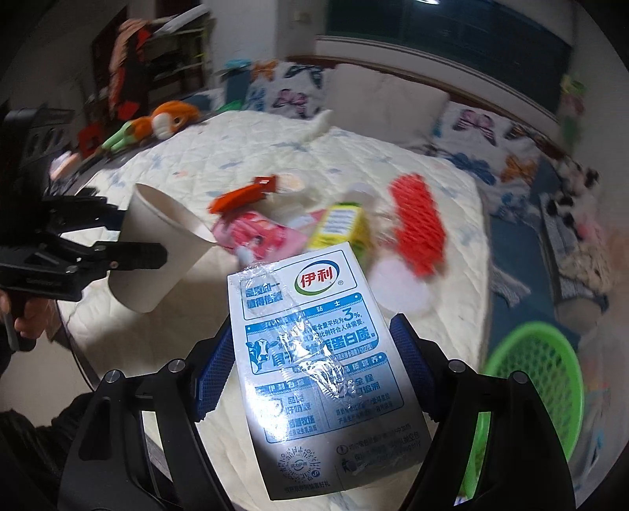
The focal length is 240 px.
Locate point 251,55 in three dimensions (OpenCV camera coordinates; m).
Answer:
(-0.454, -1.393, 1.231)

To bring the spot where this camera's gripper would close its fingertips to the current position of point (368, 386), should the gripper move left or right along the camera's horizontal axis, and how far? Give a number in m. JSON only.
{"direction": "right", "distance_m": 0.018}

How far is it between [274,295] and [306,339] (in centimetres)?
2.5

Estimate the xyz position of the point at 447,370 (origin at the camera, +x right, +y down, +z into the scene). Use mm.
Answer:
(46, 41, 69)

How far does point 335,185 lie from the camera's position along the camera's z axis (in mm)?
378

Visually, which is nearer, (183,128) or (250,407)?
(250,407)

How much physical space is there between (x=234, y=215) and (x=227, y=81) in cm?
167.4

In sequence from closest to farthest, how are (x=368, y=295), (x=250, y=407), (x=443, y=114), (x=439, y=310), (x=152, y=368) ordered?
(x=250, y=407), (x=368, y=295), (x=152, y=368), (x=439, y=310), (x=443, y=114)

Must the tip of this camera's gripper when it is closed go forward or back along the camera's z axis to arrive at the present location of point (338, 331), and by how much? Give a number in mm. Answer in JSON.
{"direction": "back", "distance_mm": 38}

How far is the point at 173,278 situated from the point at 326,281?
4.89 inches

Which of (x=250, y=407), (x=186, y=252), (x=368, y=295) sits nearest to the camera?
(x=250, y=407)

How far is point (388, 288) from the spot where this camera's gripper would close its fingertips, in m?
0.15

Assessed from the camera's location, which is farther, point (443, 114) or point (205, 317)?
point (443, 114)

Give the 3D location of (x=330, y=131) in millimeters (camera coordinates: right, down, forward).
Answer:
(33, -298, 536)

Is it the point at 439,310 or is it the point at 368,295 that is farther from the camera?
the point at 439,310

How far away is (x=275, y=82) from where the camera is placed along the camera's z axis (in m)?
1.06

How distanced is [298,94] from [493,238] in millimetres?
1150

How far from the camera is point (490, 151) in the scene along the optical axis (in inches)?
31.04

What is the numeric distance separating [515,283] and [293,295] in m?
0.88

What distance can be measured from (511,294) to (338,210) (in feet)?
2.39

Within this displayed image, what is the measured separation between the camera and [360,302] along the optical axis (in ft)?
0.32

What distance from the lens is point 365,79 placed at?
3.053 feet

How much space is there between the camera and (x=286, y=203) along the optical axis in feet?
1.02

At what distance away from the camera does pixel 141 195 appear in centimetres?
12.6

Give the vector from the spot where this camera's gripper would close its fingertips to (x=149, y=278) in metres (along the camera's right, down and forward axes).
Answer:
(-0.120, -0.019, 0.013)

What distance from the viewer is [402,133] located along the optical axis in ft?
3.10

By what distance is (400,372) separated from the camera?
0.08 meters
